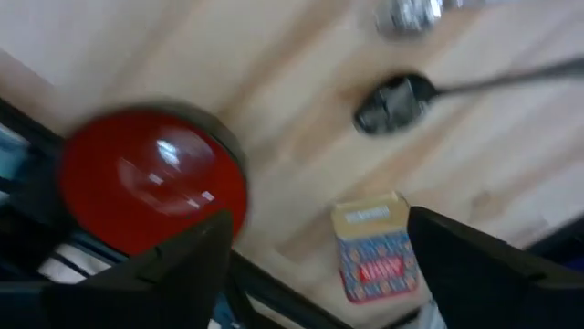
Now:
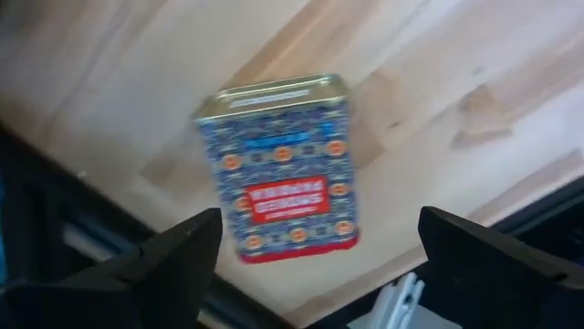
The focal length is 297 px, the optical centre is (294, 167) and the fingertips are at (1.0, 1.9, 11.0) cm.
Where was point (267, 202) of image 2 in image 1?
[370, 271]
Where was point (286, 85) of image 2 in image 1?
[374, 201]
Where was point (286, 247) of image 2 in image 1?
[378, 294]
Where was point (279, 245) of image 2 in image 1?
[375, 293]
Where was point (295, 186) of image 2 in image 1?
[385, 263]
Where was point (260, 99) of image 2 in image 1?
[363, 214]
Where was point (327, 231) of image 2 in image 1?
[401, 285]
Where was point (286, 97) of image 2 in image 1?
[378, 214]
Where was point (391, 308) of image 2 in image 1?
[430, 319]
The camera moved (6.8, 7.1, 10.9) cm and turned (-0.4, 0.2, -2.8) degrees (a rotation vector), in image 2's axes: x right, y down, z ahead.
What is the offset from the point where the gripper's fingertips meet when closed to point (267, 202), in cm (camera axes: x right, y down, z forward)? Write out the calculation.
In image 1: (370, 271)
Lens distortion: small
Without the rotation = (370, 271) rotated by (0.4, -0.2, 2.8) degrees = (364, 272)
Shift in x = 364 - 267 = 97 px
Pixels from centre = 364 - 294 = 70 px
Depth = (focal length · move right - pixels from centre · move ahead) / shift = (297 · 6.8 - 70 · 10.9) / 97 = (2019.6 - 763) / 97 = 1256.6 / 97 = 13.0 cm
Right of the camera = (x - centre x) · depth / focal length = (267 - 294) · 13.0 / 297 = -1.2 cm
Down from the camera = (y - centre y) · depth / focal length = (202 - 167) · 13.0 / 297 = 1.5 cm
From the fingertips = (right, down, depth) - fingertips = (-1.2, 1.5, 13.0) - (1.0, 1.9, 11.0) = (-2.2, -0.4, 2.0) cm
If I closed now, would that point be between the fingertips? no
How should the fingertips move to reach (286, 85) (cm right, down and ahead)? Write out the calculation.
In image 1: (374, 201)
Lens distortion: small
Without the rotation = (374, 201) rotated by (0.4, -0.2, 2.8) degrees = (371, 203)
Shift in y = 203 - 85 = 118 px
Pixels from centre = 203 - 167 = 36 px
Depth = (focal length · move down - pixels from centre · move ahead) / shift = (297 · 7.1 - 36 · 10.9) / 118 = (2108.7 - 392.4) / 118 = 1716.3 / 118 = 14.5 cm
Right of the camera = (x - centre x) · depth / focal length = (286 - 294) · 14.5 / 297 = -0.4 cm
Down from the camera = (y - centre y) · depth / focal length = (85 - 167) · 14.5 / 297 = -4.0 cm
From the fingertips = (right, down, depth) - fingertips = (-0.4, -4.0, 14.5) - (1.0, 1.9, 11.0) = (-1.4, -5.9, 3.5) cm
If I closed now, would that point be between the fingertips? no
